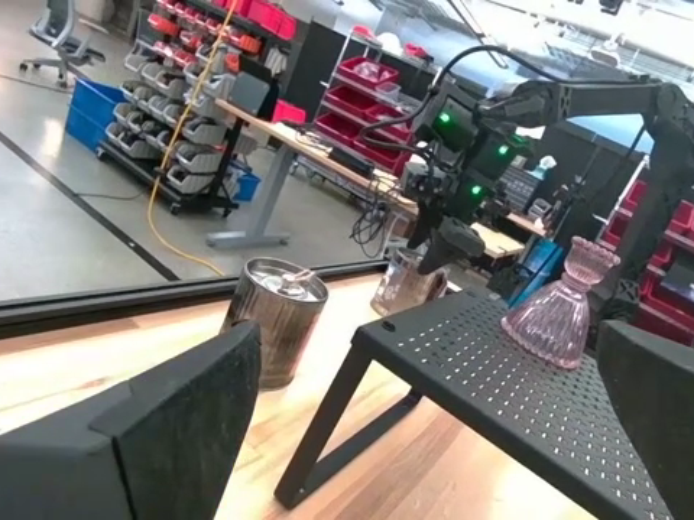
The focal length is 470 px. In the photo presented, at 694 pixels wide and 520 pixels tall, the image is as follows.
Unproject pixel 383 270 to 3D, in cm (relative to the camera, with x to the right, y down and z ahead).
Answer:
(7.0, 2.0, 86.7)

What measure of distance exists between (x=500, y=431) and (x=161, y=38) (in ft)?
12.546

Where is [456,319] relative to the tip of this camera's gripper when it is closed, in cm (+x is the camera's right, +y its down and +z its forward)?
(5.8, 2.3, 22.3)

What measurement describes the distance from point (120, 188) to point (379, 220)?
1780 mm

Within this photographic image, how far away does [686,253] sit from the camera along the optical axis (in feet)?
15.516

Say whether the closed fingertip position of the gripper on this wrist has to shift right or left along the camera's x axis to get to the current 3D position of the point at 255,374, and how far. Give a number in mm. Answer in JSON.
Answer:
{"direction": "left", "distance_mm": 40}

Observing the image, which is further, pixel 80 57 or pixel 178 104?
pixel 80 57

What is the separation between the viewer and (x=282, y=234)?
3.597m

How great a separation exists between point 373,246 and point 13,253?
201.1cm

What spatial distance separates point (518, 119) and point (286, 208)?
387.4 cm

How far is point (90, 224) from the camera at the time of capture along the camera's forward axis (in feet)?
8.909

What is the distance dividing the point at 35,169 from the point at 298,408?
3.371 metres

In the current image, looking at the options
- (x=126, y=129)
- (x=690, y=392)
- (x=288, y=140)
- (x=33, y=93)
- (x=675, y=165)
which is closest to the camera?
(x=690, y=392)

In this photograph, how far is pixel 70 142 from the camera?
3.785m

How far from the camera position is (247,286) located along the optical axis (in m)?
0.384

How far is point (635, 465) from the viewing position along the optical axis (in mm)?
229

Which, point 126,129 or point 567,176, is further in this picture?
point 567,176

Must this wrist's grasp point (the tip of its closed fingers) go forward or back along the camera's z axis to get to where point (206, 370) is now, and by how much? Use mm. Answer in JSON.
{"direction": "back", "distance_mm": 26}

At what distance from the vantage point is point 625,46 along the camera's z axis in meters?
4.445

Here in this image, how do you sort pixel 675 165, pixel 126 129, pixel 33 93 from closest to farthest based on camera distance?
pixel 675 165 → pixel 126 129 → pixel 33 93

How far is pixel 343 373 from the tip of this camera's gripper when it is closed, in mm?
165

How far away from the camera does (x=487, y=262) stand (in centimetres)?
247.7

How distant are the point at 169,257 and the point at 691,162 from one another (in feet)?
8.518

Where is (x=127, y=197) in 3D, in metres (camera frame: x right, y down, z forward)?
(-1.447, -0.417, 3.264)

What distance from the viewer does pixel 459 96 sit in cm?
55.2

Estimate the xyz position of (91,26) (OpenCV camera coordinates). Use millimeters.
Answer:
(-2865, -2638, 5580)

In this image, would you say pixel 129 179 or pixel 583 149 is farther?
pixel 583 149
